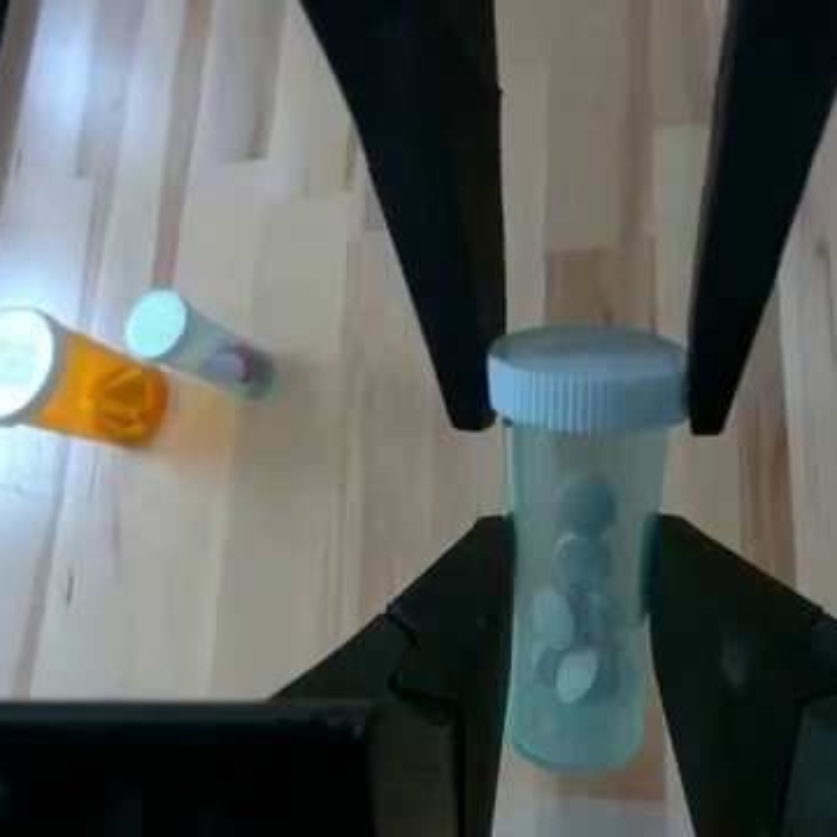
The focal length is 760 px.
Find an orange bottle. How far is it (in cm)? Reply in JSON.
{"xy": [40, 380], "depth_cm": 27.8}
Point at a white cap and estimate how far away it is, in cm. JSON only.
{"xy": [584, 380], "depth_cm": 8.9}
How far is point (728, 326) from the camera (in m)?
0.10
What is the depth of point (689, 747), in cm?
8.4
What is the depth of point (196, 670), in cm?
30.9
